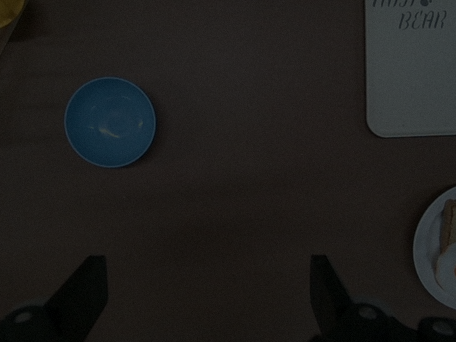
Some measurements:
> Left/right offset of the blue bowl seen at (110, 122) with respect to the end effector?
Looks like 18.2 centimeters left.
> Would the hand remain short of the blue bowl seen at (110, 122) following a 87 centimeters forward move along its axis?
no
